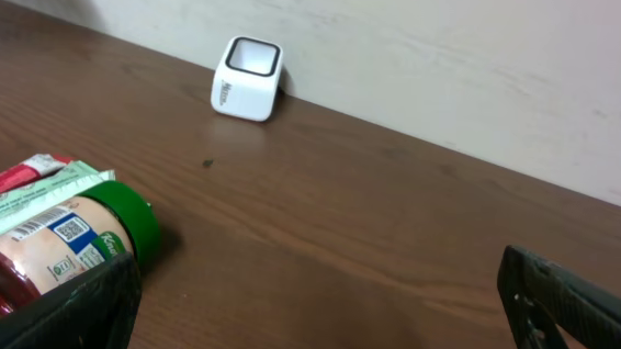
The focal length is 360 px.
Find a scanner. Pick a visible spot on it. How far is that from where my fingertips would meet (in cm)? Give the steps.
Where the fingertips would meet: at (312, 281), depth ≈ 9.5 cm
Scanner: at (248, 78), depth ≈ 47.4 cm
Forward = object depth − fingertip depth = 47.4 − 9.5 = 37.9 cm
Right of the fingertips ≈ -8.5 cm
Down from the fingertips ≈ -13.1 cm
Total distance = √(forward² + right² + down²) = √(37.9² + (-8.5)² + (-13.1)²) = 41.0 cm
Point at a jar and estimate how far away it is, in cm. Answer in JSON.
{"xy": [65, 241], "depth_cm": 20.2}
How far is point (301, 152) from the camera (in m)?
0.470
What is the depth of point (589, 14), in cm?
46.9
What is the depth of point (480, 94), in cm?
54.6
